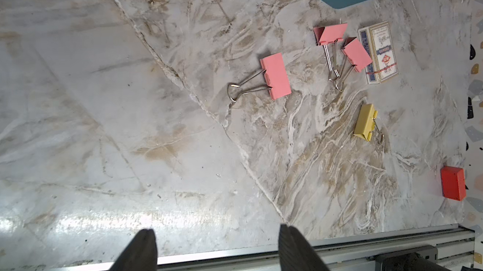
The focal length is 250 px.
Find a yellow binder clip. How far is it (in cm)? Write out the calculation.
Location: (368, 113)
Endpoints: (361, 137), (372, 104)
Span in pixels = sqrt((372 - 361)^2 + (137 - 104)^2) = 35 px
Physical span ≈ 5.2 cm
Distance from the camera = focal length * physical span / span in pixels = 250 * 5.2 / 35 = 37.1 cm
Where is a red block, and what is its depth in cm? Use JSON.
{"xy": [451, 174], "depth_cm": 51.6}
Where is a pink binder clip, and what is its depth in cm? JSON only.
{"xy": [273, 65], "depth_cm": 30.3}
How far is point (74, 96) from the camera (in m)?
0.217
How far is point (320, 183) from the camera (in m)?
0.358
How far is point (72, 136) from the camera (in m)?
0.216
